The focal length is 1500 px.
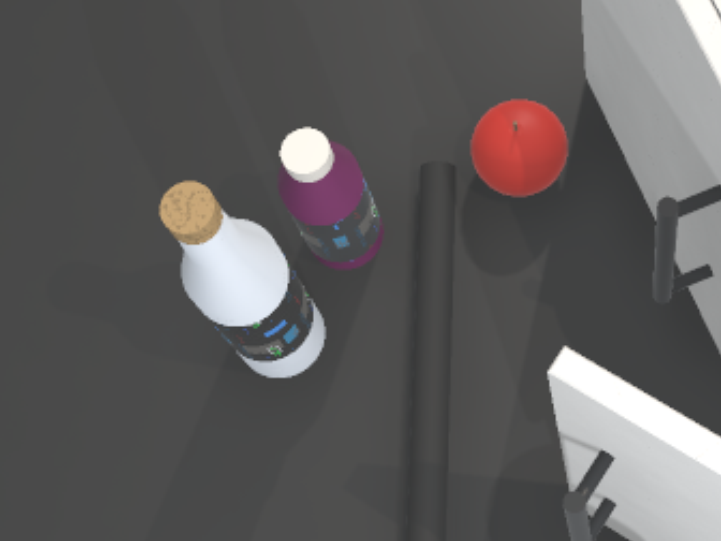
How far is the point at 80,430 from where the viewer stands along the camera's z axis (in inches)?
39.88

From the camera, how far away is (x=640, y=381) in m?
0.960

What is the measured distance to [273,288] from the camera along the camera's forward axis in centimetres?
87.5

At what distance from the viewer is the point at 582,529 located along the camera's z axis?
75.9 cm

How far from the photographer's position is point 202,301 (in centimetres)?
87.1

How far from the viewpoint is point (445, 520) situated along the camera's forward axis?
3.069ft

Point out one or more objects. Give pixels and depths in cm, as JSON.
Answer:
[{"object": "bottle", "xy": [243, 284], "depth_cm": 85.7}]
